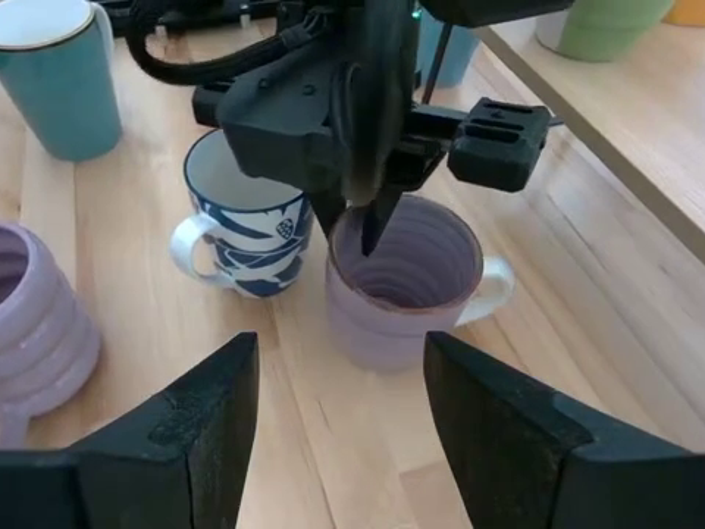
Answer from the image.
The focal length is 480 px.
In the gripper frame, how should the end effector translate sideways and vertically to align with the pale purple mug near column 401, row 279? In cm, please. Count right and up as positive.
(+5.7, -6.7)
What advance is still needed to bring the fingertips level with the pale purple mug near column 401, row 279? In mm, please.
207
